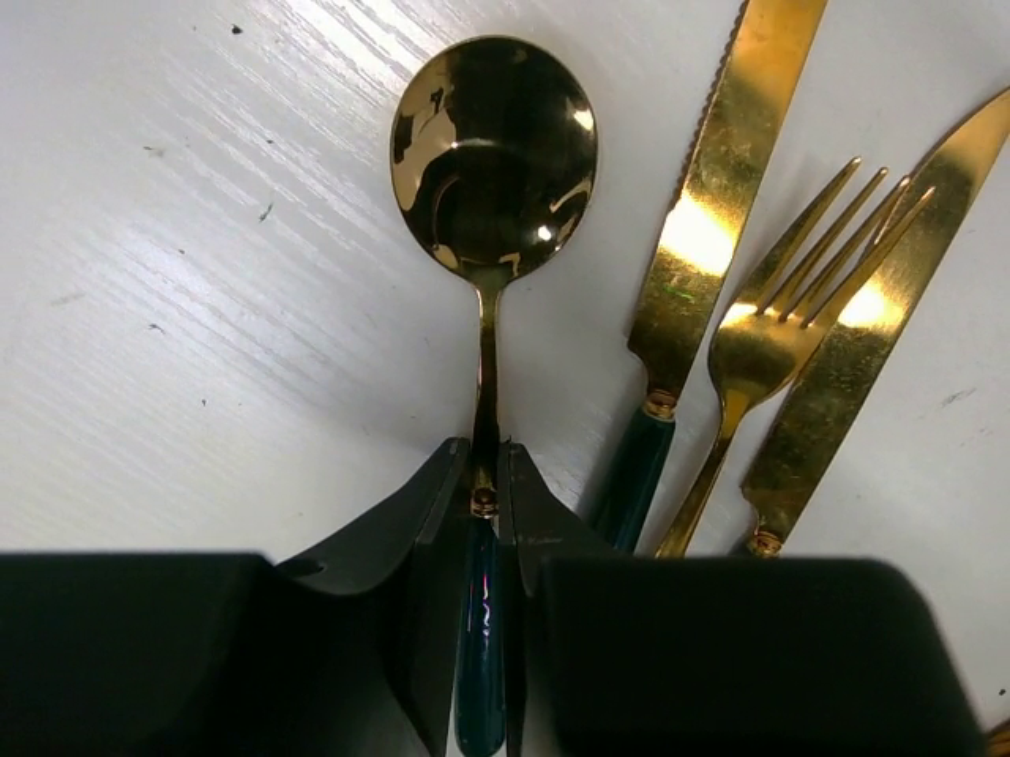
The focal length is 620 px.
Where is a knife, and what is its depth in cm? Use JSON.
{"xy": [774, 35], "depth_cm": 11.8}
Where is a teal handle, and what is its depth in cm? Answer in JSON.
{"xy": [622, 503], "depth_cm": 14.9}
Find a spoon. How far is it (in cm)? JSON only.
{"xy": [493, 156], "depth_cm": 11.9}
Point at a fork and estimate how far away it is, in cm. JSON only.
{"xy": [769, 331], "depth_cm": 14.0}
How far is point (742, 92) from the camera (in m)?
0.122
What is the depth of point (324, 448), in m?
0.149
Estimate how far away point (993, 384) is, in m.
0.149
